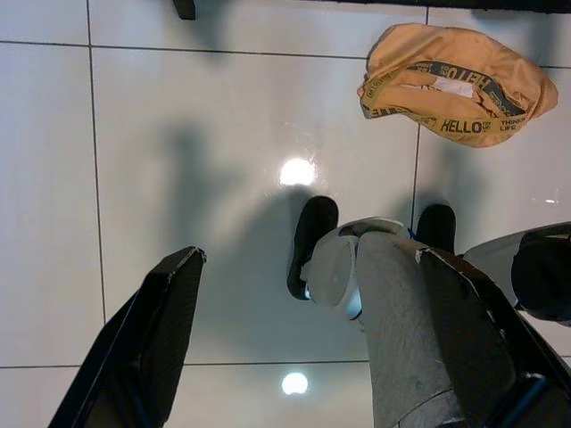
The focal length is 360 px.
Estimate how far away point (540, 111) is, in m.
0.665
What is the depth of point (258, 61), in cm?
62.2
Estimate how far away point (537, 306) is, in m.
0.287
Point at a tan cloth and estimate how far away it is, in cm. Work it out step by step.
Position in the image: (452, 79)
Opposite edges: (446, 136), (475, 31)
Size in pixels = √((475 − 446)² + (136 − 31)²) = 109 px
Real size ≈ 18.4 cm
Distance = focal length × real size ÷ size in pixels = 360 × 18.4 ÷ 109 = 60.8 cm
